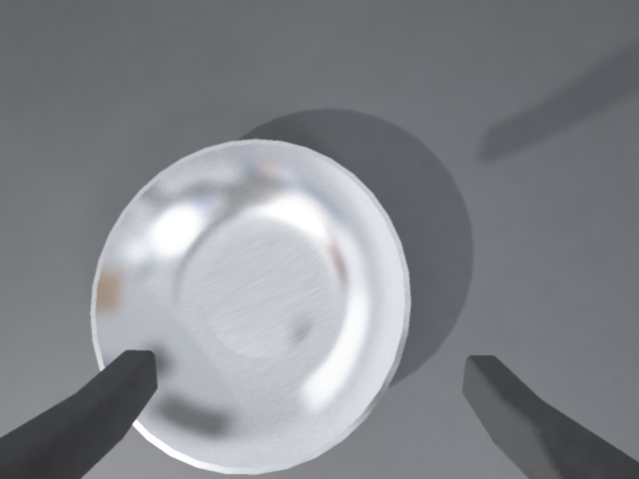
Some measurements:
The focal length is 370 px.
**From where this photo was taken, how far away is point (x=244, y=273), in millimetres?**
around 246 millimetres

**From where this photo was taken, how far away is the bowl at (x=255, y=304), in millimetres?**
around 242 millimetres

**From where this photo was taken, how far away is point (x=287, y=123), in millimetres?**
around 266 millimetres

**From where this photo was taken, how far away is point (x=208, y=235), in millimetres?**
around 251 millimetres

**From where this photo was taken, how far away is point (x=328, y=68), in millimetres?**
around 270 millimetres

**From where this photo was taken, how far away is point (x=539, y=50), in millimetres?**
around 252 millimetres

